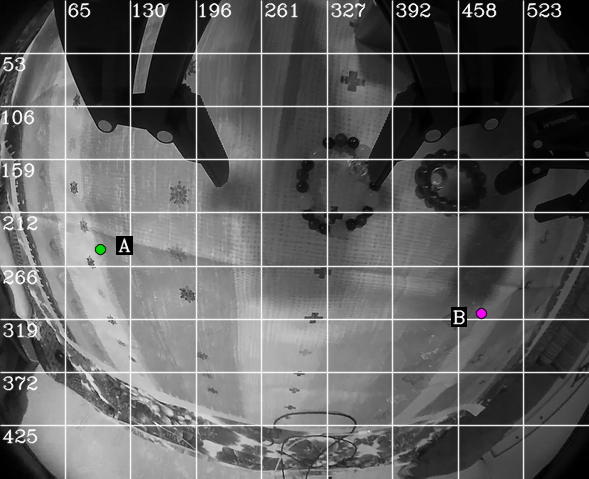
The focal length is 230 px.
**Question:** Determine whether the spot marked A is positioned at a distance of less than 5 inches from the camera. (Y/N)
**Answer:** N.

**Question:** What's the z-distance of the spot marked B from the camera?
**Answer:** Somewhere near 8.7 inches.

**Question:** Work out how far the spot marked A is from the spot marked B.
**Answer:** About 20.7 inches, straight-line.

